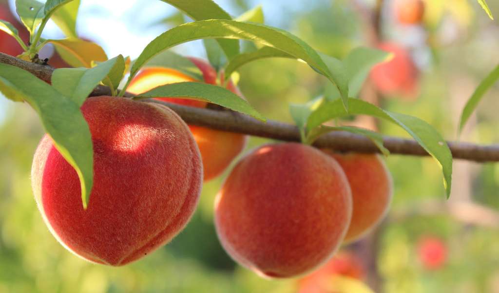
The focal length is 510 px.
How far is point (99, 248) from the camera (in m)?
0.229
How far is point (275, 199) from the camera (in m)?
0.311
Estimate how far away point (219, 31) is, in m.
0.228
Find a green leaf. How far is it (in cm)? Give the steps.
Location: (247, 34)
Edges: (156, 37), (343, 66)
Span in the image = sqrt((343 - 156)**2 + (66 - 37)**2) = 189 px
Actual span ~ 8.4 cm
Depth = focal length * actual span / span in the image = 510 * 8.4 / 189 = 22.7 cm
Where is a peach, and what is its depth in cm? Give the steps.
Location: (121, 183)
Edges: (60, 241), (184, 123)
Span in the image = sqrt((184 - 60)**2 + (241 - 123)**2) = 171 px
Actual span ~ 7.6 cm
Depth = focal length * actual span / span in the image = 510 * 7.6 / 171 = 22.7 cm
